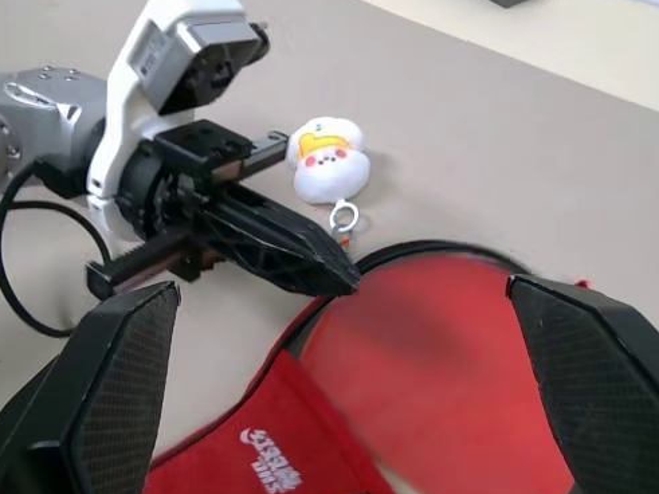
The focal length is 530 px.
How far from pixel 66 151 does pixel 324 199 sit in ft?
0.535

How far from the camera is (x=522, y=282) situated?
104mm

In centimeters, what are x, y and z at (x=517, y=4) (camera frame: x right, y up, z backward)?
(20.5, 26.6, -58.9)

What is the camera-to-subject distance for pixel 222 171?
220mm

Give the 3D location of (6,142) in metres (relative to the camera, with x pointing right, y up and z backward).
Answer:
(-0.152, 0.049, -0.234)

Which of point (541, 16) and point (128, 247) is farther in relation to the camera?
point (541, 16)

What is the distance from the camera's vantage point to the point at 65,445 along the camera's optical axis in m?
0.056

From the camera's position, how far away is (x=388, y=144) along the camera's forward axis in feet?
1.340

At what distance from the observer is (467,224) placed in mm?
354

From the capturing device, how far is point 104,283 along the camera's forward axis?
194mm

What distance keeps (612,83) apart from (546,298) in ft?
1.534

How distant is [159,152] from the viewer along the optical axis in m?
0.218

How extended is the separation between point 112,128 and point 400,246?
0.614ft

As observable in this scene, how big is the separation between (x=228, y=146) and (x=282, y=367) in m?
0.120

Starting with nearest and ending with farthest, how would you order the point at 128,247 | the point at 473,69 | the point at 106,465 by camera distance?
the point at 106,465
the point at 128,247
the point at 473,69

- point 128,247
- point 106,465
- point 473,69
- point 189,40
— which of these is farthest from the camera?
point 473,69

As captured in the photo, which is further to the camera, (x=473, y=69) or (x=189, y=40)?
(x=473, y=69)

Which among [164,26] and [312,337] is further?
[312,337]

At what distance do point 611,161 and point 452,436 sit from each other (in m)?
0.260

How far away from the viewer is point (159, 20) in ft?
0.639

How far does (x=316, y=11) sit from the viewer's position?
0.553m

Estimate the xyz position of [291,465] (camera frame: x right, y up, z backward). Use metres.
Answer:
(-0.018, -0.103, -0.244)

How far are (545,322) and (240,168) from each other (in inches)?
6.53
